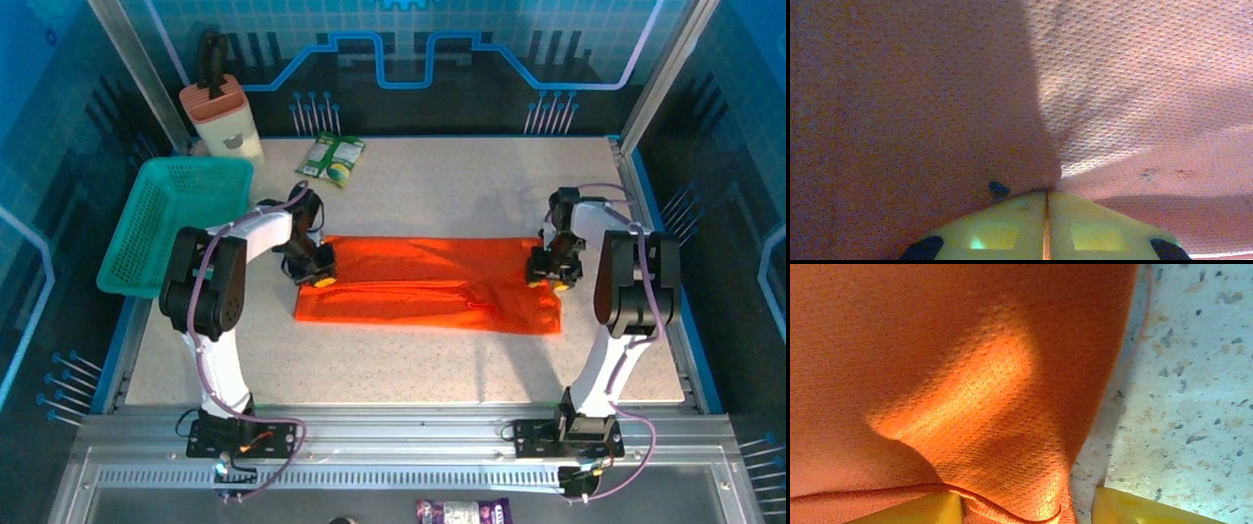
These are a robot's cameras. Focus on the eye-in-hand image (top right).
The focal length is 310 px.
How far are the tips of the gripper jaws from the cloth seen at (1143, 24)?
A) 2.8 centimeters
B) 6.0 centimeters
B
